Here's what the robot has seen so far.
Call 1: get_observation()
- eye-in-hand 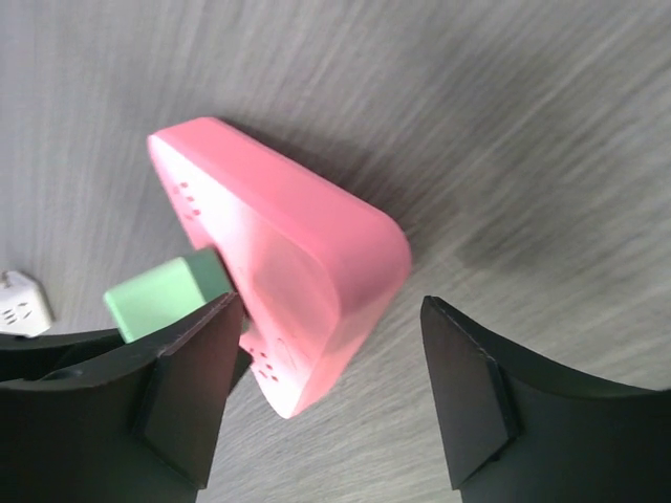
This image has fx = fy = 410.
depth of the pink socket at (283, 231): 12.9 cm
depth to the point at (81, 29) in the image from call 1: 22.8 cm
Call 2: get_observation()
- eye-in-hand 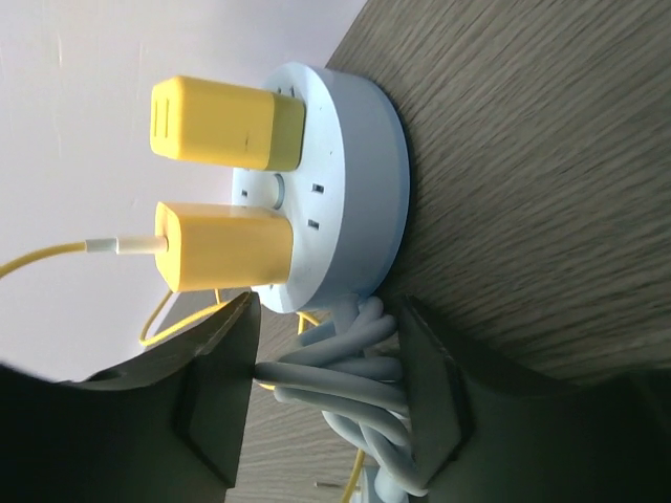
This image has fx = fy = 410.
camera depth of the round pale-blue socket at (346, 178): 12.7 cm
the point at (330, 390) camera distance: 12.1 cm
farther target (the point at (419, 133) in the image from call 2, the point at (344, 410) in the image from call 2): the point at (419, 133) in the image from call 2
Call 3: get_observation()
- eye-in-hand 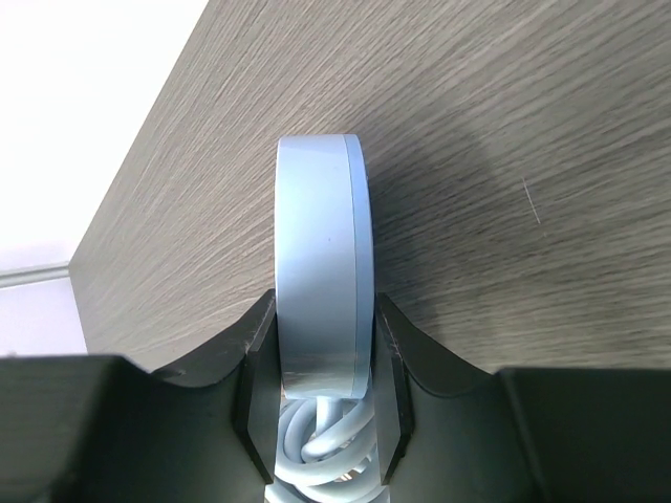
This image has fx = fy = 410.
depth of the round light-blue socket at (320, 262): 11.2 cm
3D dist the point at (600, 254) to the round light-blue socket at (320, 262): 9.0 cm
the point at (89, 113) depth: 38.7 cm
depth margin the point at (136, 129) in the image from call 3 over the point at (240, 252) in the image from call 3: 13.5 cm
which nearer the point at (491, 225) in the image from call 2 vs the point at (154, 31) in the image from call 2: the point at (491, 225) in the image from call 2
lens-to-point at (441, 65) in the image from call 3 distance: 15.9 cm
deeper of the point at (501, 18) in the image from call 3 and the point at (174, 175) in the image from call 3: the point at (174, 175) in the image from call 3
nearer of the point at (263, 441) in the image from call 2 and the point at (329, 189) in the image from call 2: the point at (329, 189) in the image from call 2
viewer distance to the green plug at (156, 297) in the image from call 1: 16.2 cm
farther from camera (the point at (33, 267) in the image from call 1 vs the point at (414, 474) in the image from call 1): the point at (33, 267) in the image from call 1
